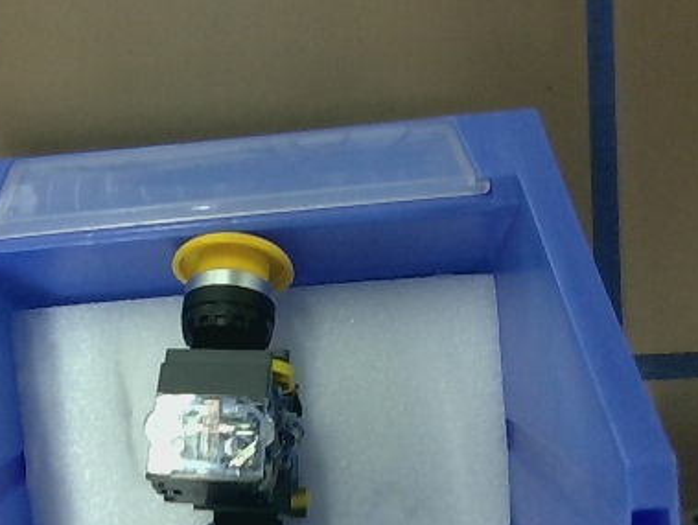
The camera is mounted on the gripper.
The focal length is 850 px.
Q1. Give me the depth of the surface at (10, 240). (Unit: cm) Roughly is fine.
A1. ~26 centimeters

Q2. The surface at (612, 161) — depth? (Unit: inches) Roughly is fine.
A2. ~13 inches

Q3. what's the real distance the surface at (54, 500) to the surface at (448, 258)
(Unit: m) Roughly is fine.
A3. ~0.17 meters

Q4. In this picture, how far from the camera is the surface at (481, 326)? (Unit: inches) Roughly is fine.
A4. ~12 inches

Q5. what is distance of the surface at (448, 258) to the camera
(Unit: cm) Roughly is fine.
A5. ~30 centimeters

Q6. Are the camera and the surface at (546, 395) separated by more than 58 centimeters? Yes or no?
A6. no

